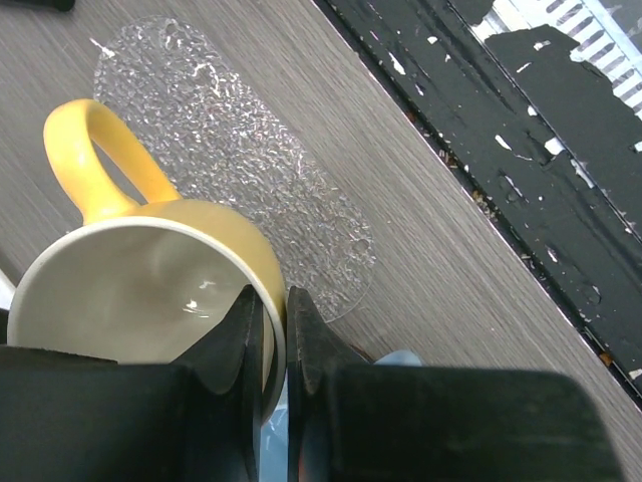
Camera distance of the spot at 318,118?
approx. 0.336 m
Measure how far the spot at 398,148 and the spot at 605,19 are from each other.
approx. 0.152 m
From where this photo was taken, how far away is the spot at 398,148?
approx. 0.334 m
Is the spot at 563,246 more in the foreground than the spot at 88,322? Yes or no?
no
